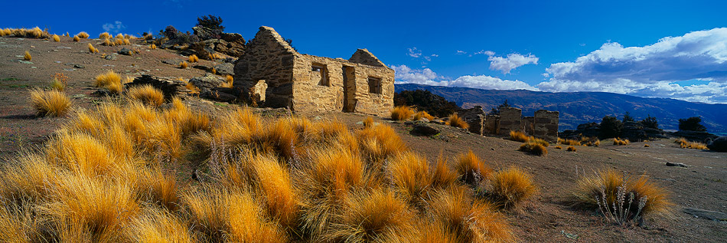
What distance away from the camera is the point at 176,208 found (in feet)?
7.54

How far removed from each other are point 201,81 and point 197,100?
114 inches

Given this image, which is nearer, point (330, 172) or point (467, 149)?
point (330, 172)

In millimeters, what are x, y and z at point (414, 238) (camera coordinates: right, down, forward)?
(387, 890, 1921)

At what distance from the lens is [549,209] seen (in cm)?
318

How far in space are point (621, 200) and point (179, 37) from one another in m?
30.6

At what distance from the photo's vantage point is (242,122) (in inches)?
172

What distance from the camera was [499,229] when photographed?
2352 mm

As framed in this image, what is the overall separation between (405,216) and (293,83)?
7952mm

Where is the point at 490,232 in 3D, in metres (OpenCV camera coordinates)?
(1.16, 1.01, 2.31)

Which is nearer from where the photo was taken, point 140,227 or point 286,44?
point 140,227

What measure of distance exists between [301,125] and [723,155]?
18.8 m

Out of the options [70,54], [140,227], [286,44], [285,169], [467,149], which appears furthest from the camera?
[70,54]

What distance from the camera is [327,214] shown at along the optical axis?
2.30 meters

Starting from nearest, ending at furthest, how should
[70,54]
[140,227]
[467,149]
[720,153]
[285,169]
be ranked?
[140,227] < [285,169] < [467,149] < [720,153] < [70,54]

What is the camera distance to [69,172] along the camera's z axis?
90.5 inches

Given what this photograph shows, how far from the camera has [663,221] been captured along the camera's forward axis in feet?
9.14

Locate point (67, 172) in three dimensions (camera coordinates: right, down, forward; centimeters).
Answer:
(-271, 47, 231)

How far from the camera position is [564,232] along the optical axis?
259 cm

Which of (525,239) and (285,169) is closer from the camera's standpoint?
(525,239)

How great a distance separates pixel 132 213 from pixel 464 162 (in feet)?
13.6

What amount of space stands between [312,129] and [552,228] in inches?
146

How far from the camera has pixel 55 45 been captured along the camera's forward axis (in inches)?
680
